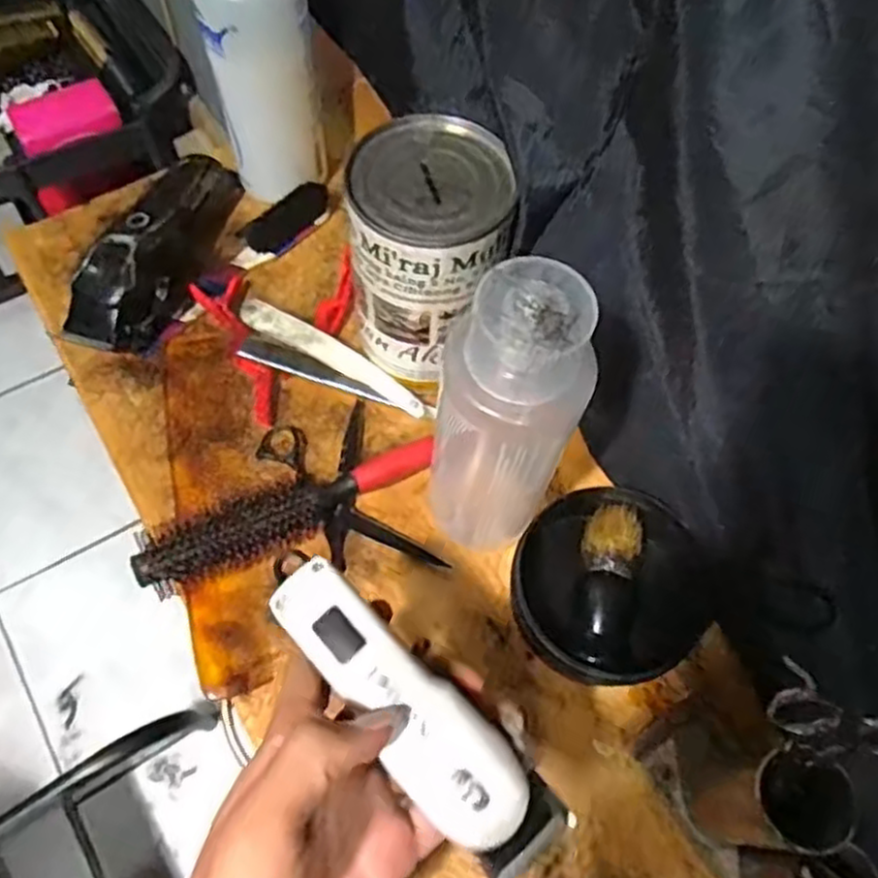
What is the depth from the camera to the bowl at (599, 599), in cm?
39.3
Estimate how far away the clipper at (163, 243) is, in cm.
47.7
